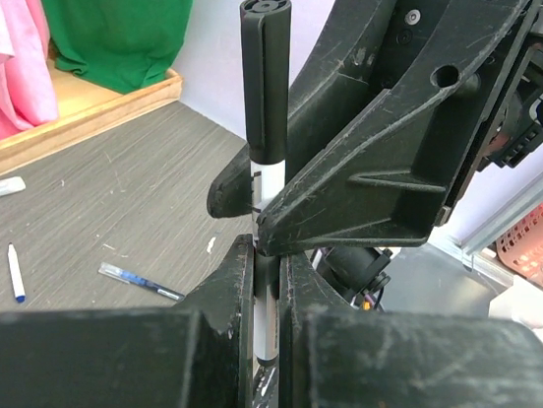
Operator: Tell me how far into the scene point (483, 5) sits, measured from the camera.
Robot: 0.122 m
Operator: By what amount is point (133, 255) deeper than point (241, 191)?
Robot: 0.421 m
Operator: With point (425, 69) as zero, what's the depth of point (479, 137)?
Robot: 0.022 m
